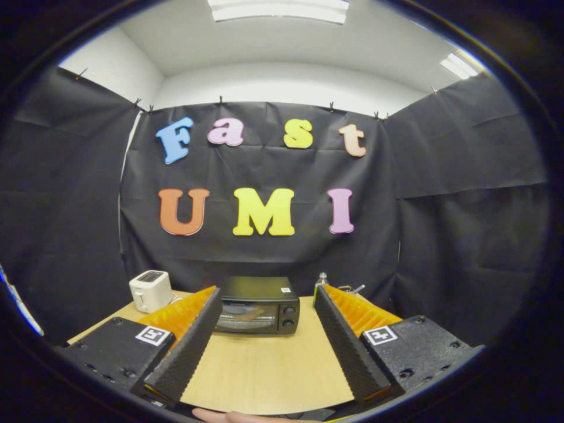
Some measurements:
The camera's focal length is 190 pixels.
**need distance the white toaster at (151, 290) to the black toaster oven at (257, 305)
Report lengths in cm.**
Around 44.1 cm, point to point.

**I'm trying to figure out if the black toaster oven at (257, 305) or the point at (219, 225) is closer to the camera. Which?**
Going with the black toaster oven at (257, 305).

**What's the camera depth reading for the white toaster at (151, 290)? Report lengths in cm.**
I'd say 55.0 cm.

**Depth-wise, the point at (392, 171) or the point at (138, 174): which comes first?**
The point at (138, 174) is the nearer one.

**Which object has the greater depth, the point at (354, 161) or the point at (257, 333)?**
The more distant is the point at (354, 161).

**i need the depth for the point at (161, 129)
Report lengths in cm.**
105.2 cm from the camera.

